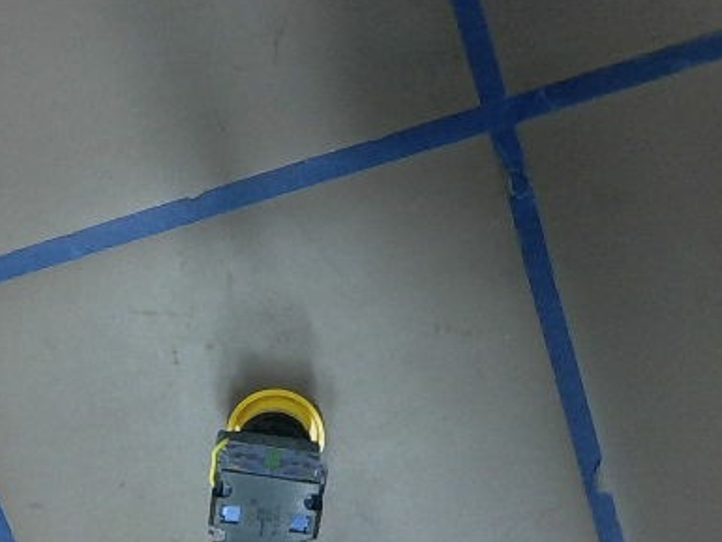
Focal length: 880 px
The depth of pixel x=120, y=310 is 0.338m.
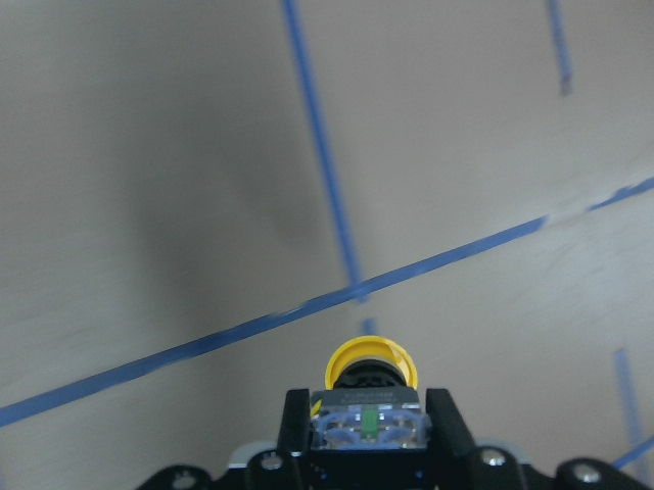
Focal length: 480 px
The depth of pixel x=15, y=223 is 0.266m.
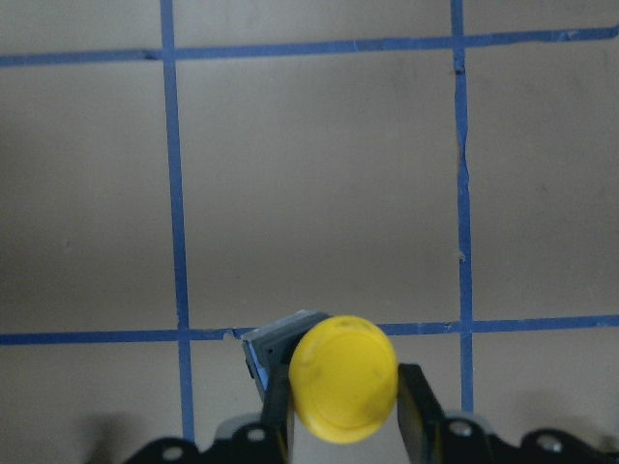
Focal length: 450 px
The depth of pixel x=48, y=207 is 0.390m.
